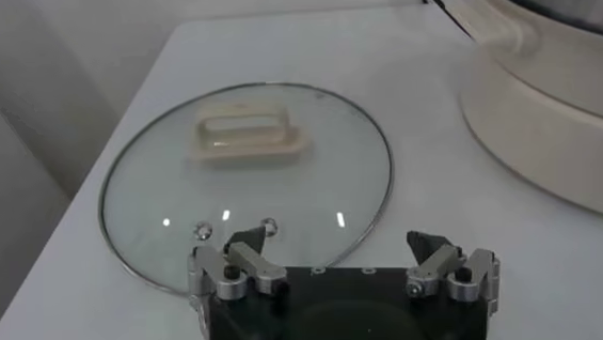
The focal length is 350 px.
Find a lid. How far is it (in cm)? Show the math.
Pixel: (266, 154)
Opposite edges: (100, 211), (390, 154)
Span in the image = √((390 - 100)² + (211 - 154)²) = 296 px
Actual span ≈ 26.7 cm
Distance from the camera = focal length × actual span / span in the image = 350 × 26.7 / 296 = 31.6 cm
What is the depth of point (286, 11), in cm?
61.2
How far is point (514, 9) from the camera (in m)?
0.25
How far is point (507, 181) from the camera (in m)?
0.31
